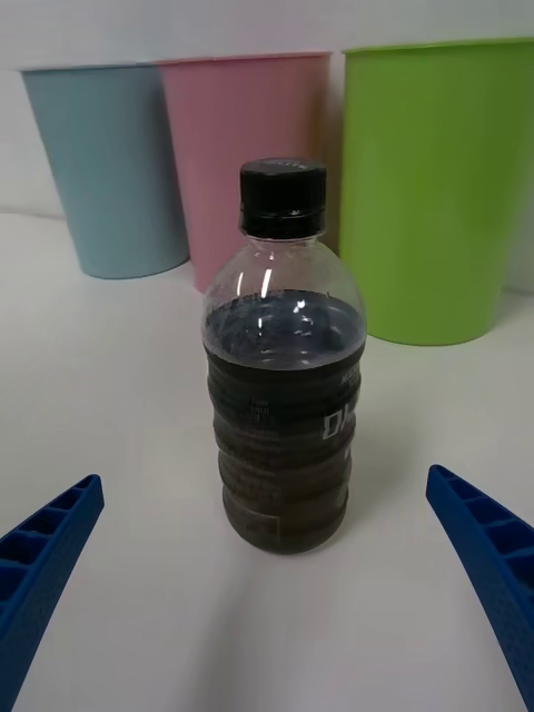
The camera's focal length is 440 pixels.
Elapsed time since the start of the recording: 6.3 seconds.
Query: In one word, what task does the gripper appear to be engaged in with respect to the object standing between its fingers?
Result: Grasping
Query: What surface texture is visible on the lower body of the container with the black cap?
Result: The lower body has horizontal ridges running around it.
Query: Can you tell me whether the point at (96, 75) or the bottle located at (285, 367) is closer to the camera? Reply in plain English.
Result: Of the two, the point at (96, 75) and the bottle located at (285, 367), the one nearest the camera is the bottle located at (285, 367).
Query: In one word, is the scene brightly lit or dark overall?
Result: Bright
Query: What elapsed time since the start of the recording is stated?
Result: The stated elapsed time is 6.3 seconds.
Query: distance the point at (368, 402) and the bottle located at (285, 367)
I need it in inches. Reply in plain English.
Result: From the point at (368, 402) to the bottle located at (285, 367) it is 7.2 inches.
